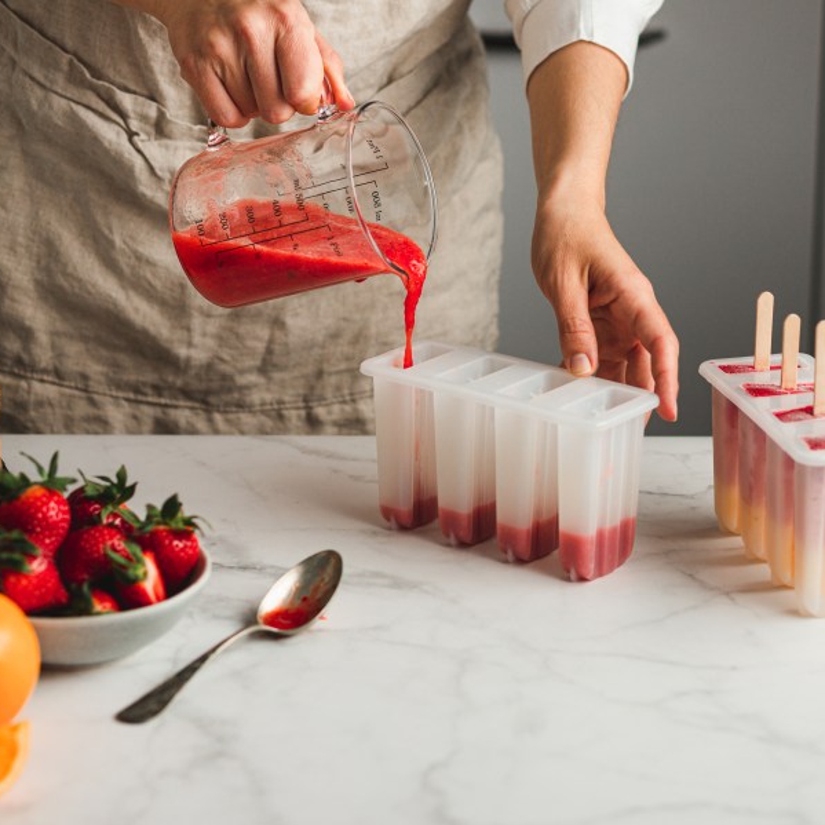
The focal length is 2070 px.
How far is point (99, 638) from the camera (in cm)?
110.3
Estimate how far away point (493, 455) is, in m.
1.29
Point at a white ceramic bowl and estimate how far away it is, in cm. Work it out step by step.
Position in the image: (115, 627)
Edge pixels: (40, 653), (208, 580)
Apparent size = sqrt((208 - 40)^2 + (653 - 580)^2) = 183 px
Real size ≈ 9.8 cm
Distance = focal length * real size / apparent size = 2070 * 9.8 / 183 = 110.9 cm
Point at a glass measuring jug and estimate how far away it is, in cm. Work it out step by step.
Position in the image: (307, 208)
Edge pixels: (172, 233), (431, 186)
Apparent size = sqrt((431 - 172)^2 + (233 - 186)^2) = 263 px
Real size ≈ 15.8 cm
Distance = focal length * real size / apparent size = 2070 * 15.8 / 263 = 124.4 cm
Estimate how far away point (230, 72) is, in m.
1.26
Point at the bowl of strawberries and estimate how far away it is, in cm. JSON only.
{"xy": [83, 562], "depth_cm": 110.3}
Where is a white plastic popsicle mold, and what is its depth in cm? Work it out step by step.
Position in the image: (510, 455)
Edge pixels: (375, 402), (636, 502)
Apparent size = sqrt((636 - 375)^2 + (502 - 402)^2) = 280 px
Real size ≈ 17.1 cm
Distance = focal length * real size / apparent size = 2070 * 17.1 / 280 = 126.4 cm
